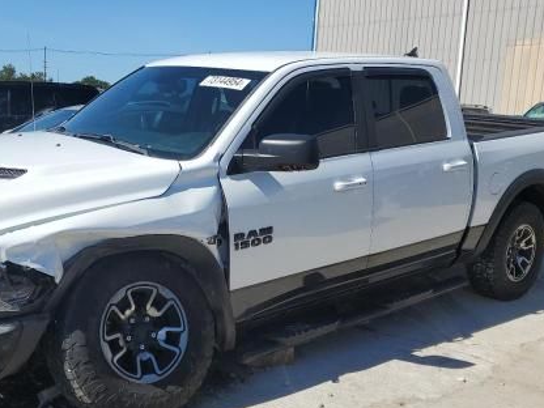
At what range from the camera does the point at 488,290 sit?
5.73 m

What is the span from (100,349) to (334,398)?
4.84 ft

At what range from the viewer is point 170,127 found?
12.7 feet

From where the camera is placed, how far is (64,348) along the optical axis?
9.94 ft

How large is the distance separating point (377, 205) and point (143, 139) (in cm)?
153

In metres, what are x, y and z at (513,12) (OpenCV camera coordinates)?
(6.68, -5.32, 19.37)

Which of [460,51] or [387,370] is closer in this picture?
[387,370]

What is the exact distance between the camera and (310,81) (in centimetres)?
410

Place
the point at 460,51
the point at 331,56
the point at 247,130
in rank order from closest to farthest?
the point at 247,130 < the point at 331,56 < the point at 460,51

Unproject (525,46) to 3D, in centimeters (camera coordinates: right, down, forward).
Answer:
(695, -433, 1918)

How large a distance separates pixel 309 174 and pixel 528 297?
3.14m

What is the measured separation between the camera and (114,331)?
3227 mm

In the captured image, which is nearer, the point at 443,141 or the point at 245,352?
the point at 245,352

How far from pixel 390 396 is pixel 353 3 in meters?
21.1

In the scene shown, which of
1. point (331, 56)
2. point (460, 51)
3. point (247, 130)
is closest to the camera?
point (247, 130)

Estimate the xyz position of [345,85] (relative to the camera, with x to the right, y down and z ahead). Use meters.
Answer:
(0.46, -0.75, 4.30)

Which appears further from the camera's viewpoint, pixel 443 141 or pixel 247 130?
pixel 443 141

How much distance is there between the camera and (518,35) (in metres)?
19.3

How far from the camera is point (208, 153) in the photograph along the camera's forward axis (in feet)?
11.6

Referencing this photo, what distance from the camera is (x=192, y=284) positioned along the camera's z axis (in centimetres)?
345

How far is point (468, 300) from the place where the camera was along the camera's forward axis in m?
5.81

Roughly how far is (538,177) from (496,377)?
1.99 m

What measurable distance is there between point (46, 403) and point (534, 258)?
4291 mm
